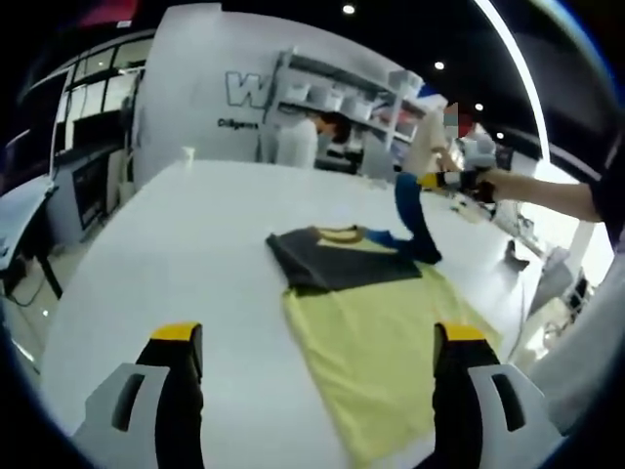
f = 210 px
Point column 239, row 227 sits 16.6 inches from the camera.
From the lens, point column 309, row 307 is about 11.2 inches away.
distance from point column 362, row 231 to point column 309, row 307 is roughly 12.1 inches
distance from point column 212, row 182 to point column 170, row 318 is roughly 20.6 inches
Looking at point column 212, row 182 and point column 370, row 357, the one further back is point column 212, row 182.
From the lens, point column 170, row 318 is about 7.7 inches away.
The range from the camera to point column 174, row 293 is 9.0 inches.
